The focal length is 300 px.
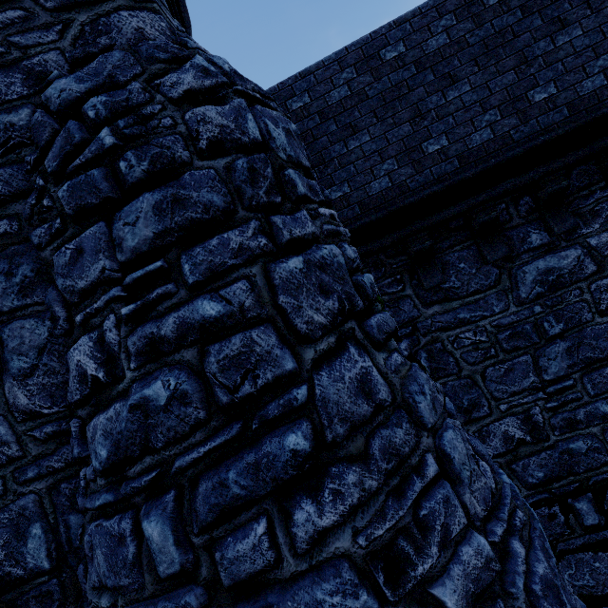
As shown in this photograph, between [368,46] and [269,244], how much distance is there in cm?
423

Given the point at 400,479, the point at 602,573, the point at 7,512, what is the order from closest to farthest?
1. the point at 400,479
2. the point at 7,512
3. the point at 602,573

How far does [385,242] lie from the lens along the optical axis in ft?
15.0

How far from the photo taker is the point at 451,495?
2.04m

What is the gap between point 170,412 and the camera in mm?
1878

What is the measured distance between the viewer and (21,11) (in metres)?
2.54

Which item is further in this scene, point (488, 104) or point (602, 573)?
point (602, 573)

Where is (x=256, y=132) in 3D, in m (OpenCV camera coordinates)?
(-0.37, -1.36, 2.41)

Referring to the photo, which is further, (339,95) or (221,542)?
(339,95)

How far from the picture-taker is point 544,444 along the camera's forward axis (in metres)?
4.71

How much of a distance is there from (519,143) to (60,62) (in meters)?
5.30

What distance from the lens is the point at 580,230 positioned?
4578 millimetres

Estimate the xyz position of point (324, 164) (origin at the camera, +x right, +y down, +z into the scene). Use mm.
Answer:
(308, -2101, 4590)

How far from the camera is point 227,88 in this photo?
253 cm

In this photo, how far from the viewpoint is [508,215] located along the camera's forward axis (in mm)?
4707

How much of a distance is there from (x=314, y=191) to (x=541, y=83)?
13.1 feet

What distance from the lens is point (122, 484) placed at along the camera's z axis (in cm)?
198

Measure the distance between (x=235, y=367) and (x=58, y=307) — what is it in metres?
1.54

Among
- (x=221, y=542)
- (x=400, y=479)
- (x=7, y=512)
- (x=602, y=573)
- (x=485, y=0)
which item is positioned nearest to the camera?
(x=221, y=542)

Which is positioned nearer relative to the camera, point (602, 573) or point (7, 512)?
point (7, 512)

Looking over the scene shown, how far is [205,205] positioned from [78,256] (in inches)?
39.9

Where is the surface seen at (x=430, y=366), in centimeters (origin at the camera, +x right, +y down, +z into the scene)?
(205, 101, 491)

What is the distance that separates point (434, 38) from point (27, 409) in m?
6.39
